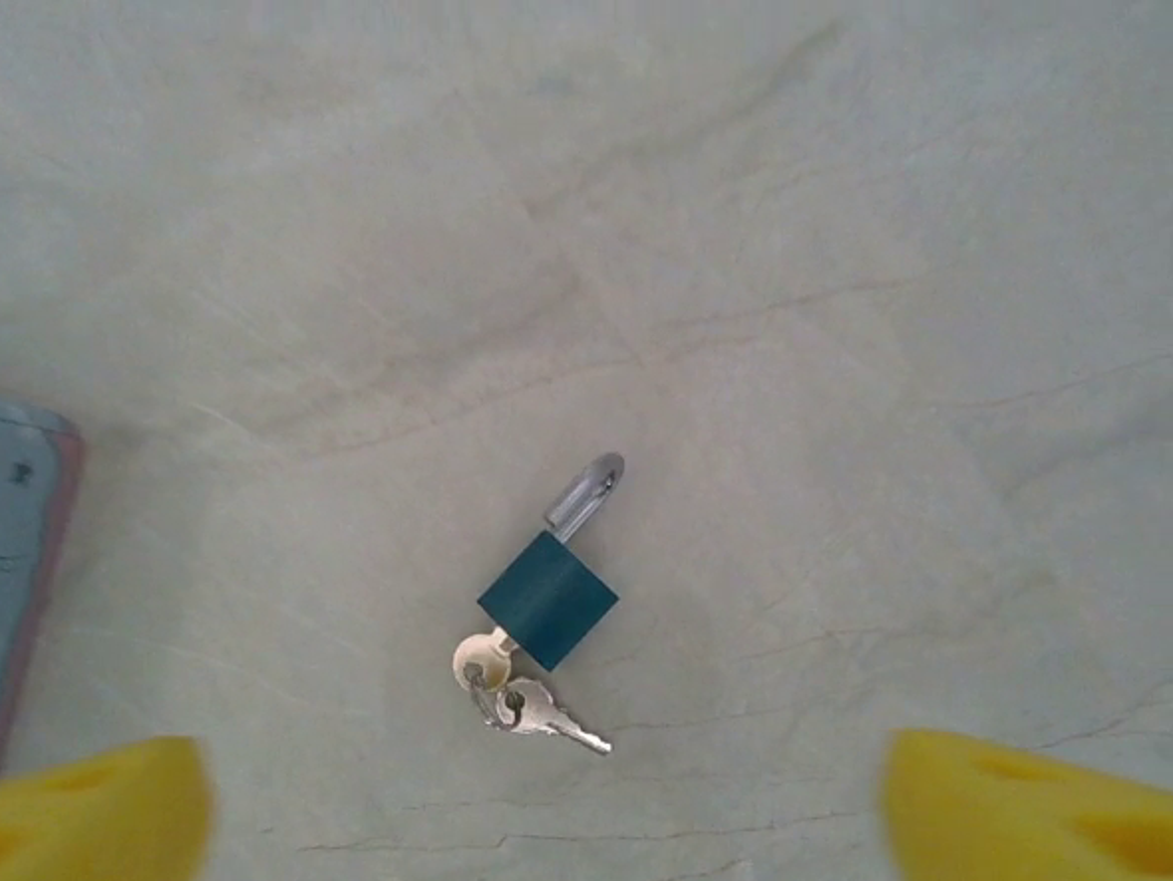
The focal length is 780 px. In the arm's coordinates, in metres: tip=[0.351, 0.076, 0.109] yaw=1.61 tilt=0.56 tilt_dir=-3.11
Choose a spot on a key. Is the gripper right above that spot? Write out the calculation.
Key: pixel (523, 704)
Where the gripper would land: (538, 669)
Gap right in the image ≈ -0.003 m
Gap up in the image ≈ -0.010 m
Image right, in the arm's axes = (cos(yaw), sin(yaw)) = (cos(1.61), sin(1.61)) = (-0.039, 0.999)
Image up, in the arm's axes = (-sin(yaw), cos(yaw)) = (-0.999, -0.039)
Move = gap right · image right + gap up · image up = -0.003 · (-0.039, 0.999) + (-0.010) · (-0.999, -0.039) = (0.010, -0.003) m
Goal = tip + move = (0.351, 0.076) + (0.010, -0.003) = (0.361, 0.073) m
Distance to move = √(0.010² + (-0.003)²) = 0.010 m
Lined up (within 0.02 m)? 0.010 < 0.02, so yes
